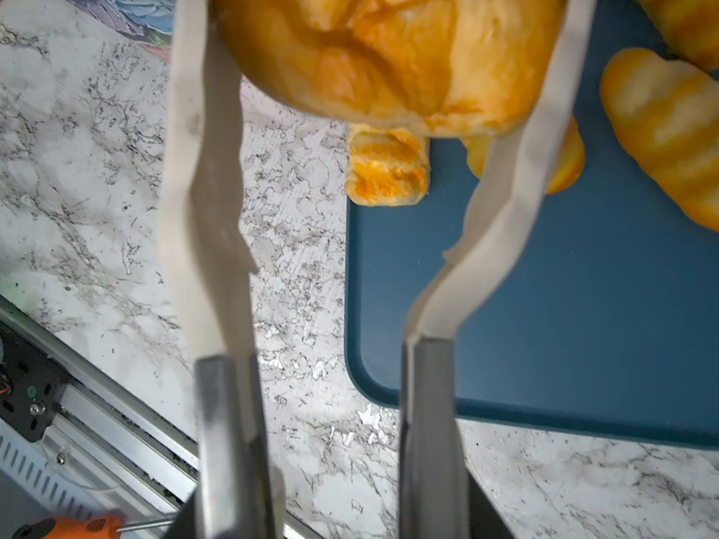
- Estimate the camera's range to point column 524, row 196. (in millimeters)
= 69
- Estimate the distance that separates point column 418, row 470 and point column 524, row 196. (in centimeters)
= 4.4
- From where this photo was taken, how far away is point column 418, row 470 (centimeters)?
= 6.9
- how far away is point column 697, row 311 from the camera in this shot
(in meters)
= 0.287
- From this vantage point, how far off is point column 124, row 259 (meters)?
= 0.390
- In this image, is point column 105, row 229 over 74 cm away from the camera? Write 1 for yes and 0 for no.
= 0
